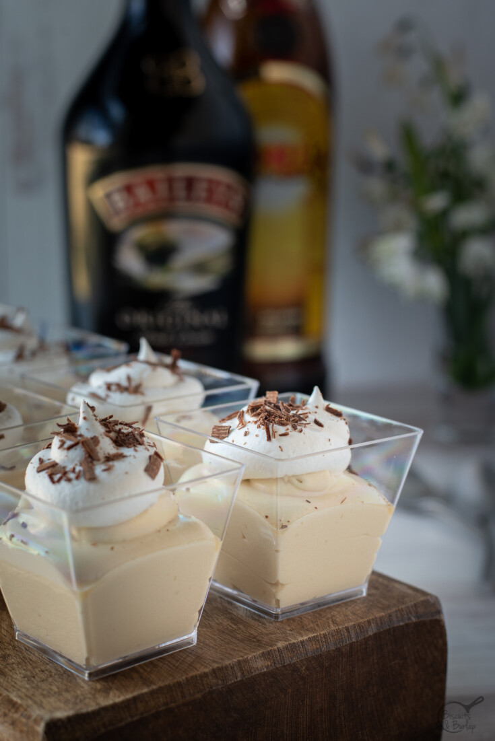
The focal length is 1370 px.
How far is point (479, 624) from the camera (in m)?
0.435
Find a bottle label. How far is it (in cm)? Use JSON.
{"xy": [288, 213], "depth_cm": 63.0}
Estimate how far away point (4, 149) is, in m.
0.666
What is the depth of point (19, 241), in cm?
67.1
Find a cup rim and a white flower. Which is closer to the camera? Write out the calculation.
Cup rim: at (306, 455), depth ≈ 33.9 cm
White flower: at (406, 268), depth ≈ 63.6 cm
Comparison: 33.9 < 63.6
Closer to the camera: cup rim
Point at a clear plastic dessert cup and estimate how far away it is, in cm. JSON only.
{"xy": [304, 511], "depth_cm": 34.3}
